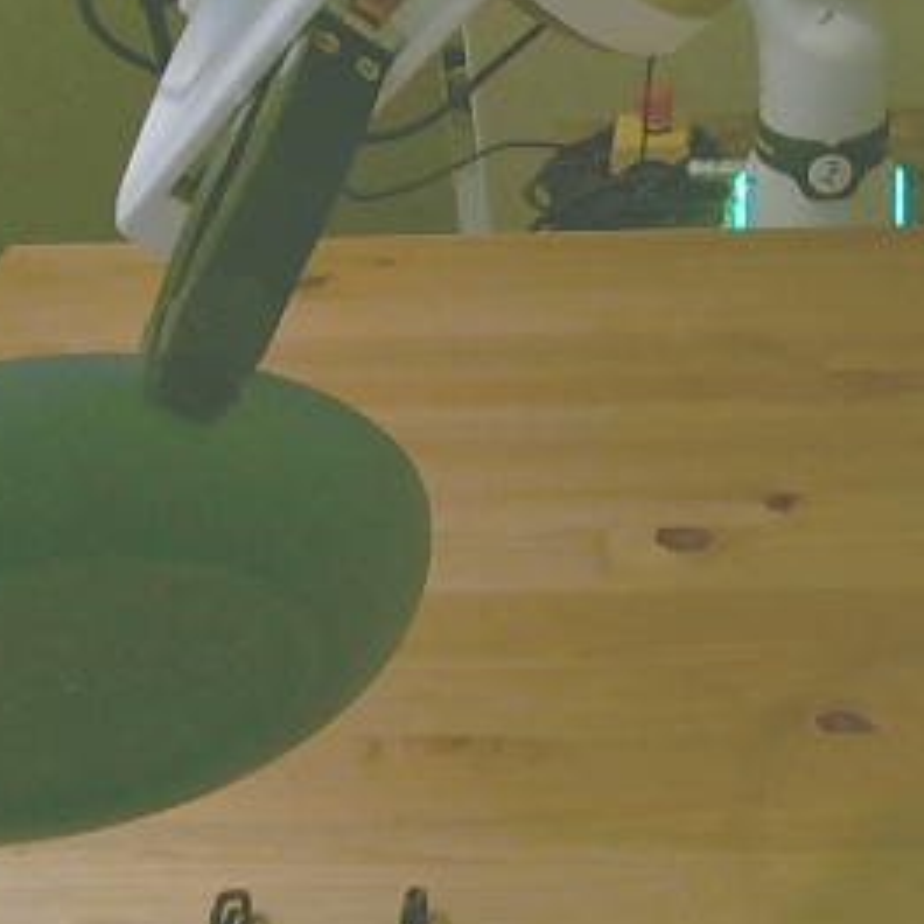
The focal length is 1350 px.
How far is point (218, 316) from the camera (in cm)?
29.6
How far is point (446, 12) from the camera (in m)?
0.323
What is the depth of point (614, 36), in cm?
48.5
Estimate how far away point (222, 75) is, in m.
0.360
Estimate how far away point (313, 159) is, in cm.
32.0
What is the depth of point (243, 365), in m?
0.296
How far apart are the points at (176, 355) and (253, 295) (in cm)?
2.3
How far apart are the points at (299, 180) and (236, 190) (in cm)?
1.6
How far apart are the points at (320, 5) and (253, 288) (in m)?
0.074
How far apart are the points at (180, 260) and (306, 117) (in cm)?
4.5
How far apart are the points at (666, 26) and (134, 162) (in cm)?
18.6
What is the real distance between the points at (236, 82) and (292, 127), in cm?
4.4
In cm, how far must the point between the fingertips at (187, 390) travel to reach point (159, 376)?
0.7
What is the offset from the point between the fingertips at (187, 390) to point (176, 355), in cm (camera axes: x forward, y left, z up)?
-0.7, 0.0, 0.8
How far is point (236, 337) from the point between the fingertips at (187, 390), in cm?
1.5
